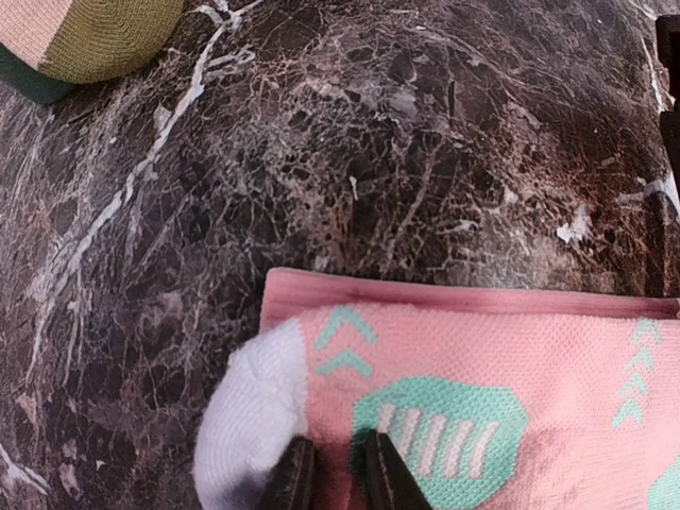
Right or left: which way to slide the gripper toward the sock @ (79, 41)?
Left

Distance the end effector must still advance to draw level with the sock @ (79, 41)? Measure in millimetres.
Roughly 60 millimetres

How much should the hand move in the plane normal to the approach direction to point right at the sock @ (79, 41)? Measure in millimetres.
Left: 96 millimetres, up: 118 millimetres

